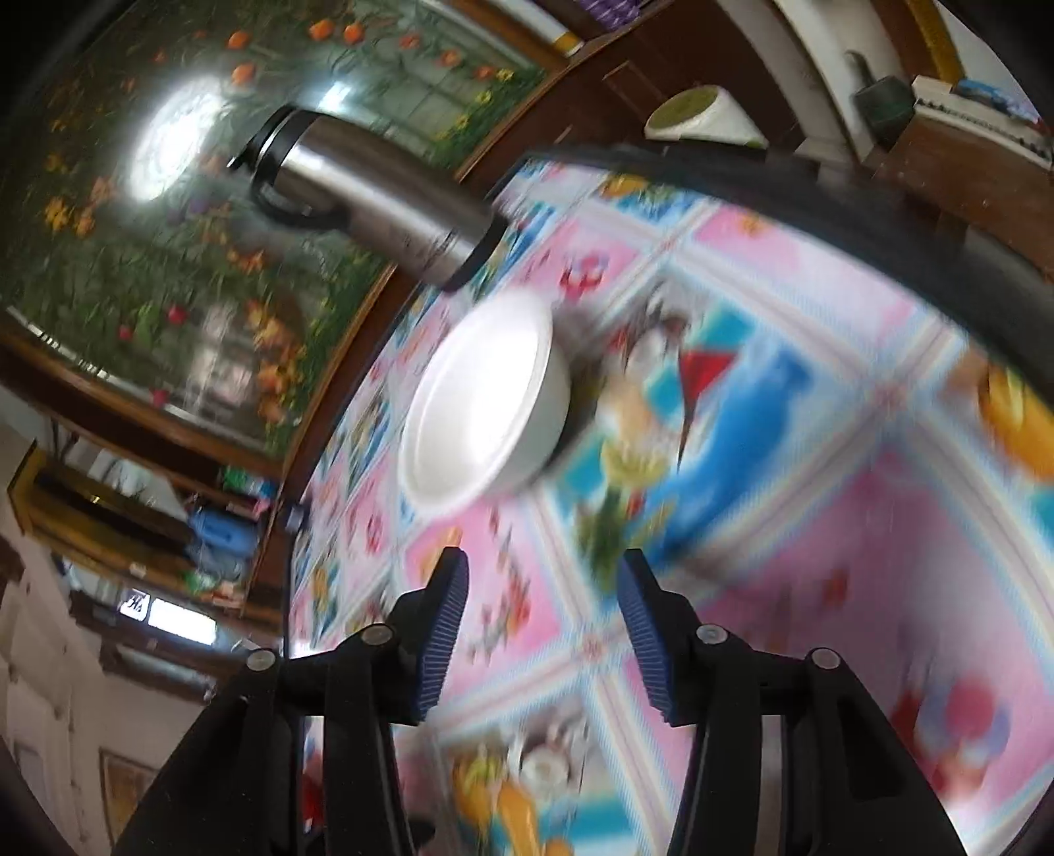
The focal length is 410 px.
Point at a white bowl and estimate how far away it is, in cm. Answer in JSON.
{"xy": [488, 411], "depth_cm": 26.1}
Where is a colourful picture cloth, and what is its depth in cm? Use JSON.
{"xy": [814, 459], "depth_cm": 11.2}
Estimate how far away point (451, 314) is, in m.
0.41
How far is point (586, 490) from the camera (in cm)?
18.6
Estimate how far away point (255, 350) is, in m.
1.14
